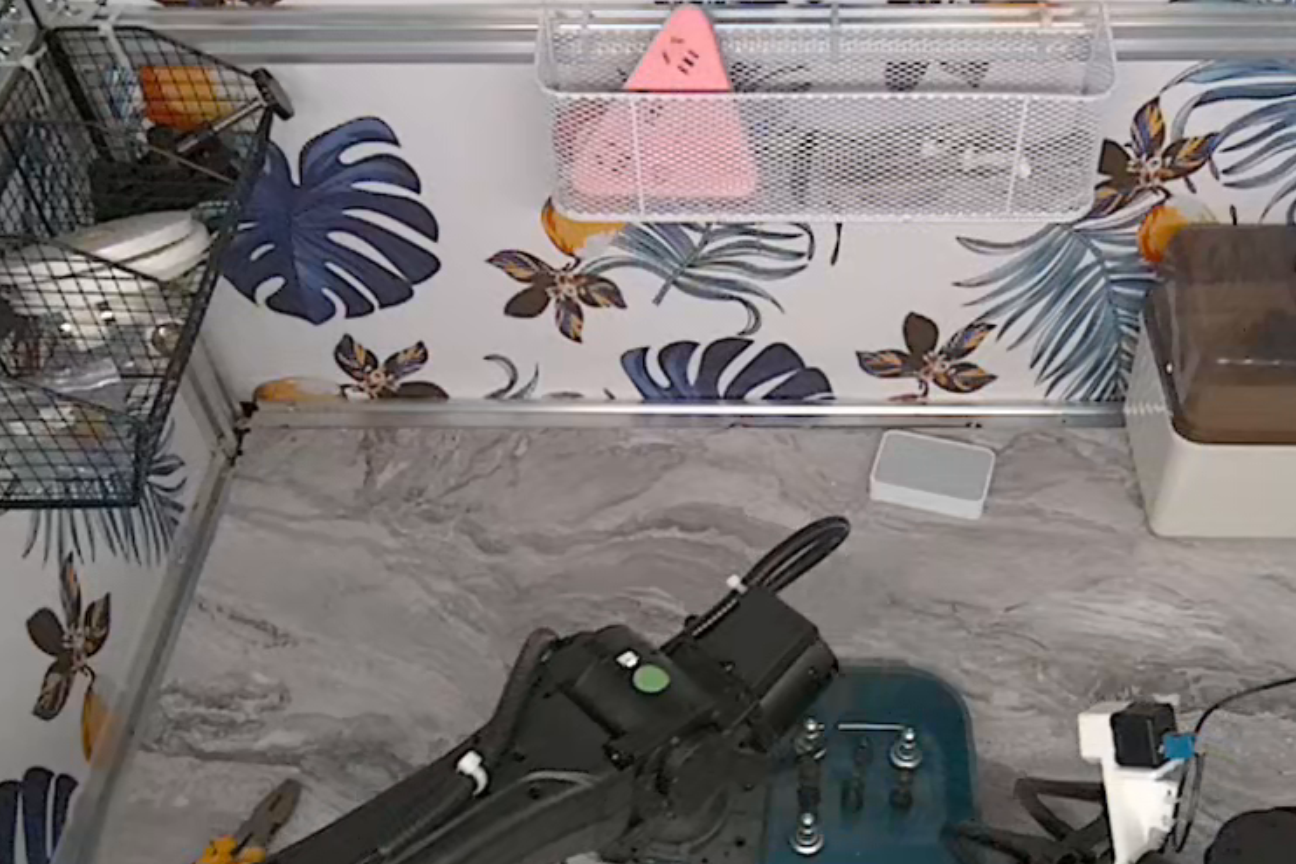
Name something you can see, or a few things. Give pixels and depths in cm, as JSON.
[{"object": "white box with brown lid", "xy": [1291, 381], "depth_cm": 104.6}, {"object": "small white square box", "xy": [938, 473], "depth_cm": 117.4}, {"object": "pink triangle item", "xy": [678, 133], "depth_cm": 93.5}, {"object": "black wire basket", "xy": [27, 295], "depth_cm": 82.6}]
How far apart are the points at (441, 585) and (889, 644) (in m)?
0.385
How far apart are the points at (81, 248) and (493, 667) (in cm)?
43.0
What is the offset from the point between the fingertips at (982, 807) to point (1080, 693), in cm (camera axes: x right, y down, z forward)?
11.4, -4.8, 22.8
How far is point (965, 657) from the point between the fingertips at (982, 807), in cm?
26.6
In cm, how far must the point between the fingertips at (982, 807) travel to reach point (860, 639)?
28.5
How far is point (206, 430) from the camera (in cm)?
123.9
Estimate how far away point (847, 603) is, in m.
1.102
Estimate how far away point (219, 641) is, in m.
1.080
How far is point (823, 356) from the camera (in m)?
1.242
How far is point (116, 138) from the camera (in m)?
1.009
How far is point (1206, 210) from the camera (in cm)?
110.2
